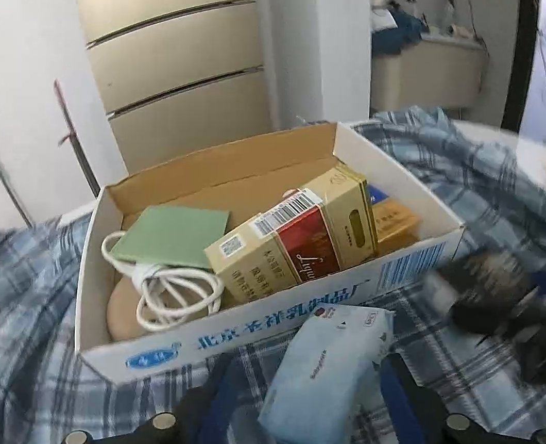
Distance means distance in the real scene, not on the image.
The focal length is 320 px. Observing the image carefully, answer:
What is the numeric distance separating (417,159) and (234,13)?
85.5cm

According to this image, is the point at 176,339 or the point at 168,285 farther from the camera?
the point at 168,285

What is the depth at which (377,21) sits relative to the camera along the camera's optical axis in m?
1.104

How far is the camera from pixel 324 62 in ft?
3.700

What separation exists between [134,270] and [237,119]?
0.954 metres

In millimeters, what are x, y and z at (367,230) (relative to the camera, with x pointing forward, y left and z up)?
(175, -53, -4)

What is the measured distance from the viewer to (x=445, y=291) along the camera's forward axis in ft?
0.496

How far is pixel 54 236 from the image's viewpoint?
29.7 centimetres

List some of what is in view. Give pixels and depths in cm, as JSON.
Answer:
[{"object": "light blue tissue pack", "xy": [328, 384], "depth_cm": 12.0}, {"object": "white cardboard box", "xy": [258, 327], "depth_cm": 16.3}, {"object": "beige cabinet", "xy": [186, 69], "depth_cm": 89.5}]

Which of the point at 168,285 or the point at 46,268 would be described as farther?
the point at 46,268

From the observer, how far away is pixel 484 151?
0.264m

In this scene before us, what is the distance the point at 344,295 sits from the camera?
0.561ft

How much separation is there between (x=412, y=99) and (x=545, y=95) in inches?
34.89

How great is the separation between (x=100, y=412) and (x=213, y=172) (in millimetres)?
227

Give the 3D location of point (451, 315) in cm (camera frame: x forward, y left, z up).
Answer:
(14.3, -9.4, -4.7)

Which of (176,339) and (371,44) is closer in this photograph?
(176,339)

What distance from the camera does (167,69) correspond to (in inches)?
34.18

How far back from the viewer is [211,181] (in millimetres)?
307
